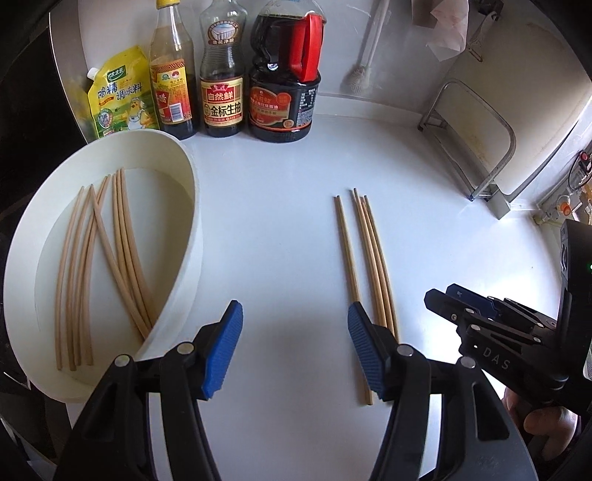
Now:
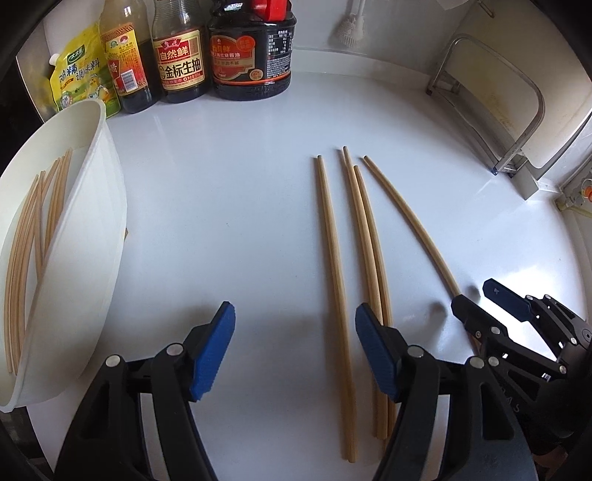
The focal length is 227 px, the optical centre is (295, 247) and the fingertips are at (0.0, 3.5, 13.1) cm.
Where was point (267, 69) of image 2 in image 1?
[297, 120]
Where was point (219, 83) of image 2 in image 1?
[256, 126]
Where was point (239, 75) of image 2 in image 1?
[275, 123]
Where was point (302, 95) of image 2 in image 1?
[320, 140]
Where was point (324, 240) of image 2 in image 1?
[346, 267]
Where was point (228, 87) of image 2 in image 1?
[264, 130]
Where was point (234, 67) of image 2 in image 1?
[271, 116]
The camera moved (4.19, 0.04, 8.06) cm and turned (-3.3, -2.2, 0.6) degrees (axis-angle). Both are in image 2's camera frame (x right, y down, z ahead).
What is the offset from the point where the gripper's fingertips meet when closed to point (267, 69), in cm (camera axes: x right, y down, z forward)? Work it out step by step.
Match in image 1: (297, 120)
Lens distortion: too large to triangulate
Depth by eye ≈ 19.0 cm
Right of the camera ≈ -3.0 cm
Down from the camera ≈ -19.5 cm
Offset = (right, down, depth) - fingertips = (-3.0, -19.5, 19.0) - (0.0, 3.5, 13.1) = (-3.0, -23.0, 5.9) cm
Between the fingers? no
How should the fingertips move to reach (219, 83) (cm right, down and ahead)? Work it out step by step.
Match in image 1: (256, 126)
Lens distortion: too large to triangulate
Depth by eye ≈ 20.6 cm
Right of the camera ≈ -9.0 cm
Down from the camera ≈ -19.4 cm
Offset = (right, down, depth) - fingertips = (-9.0, -19.4, 20.6) - (0.0, 3.5, 13.1) = (-9.0, -22.9, 7.5) cm
Between the fingers? no
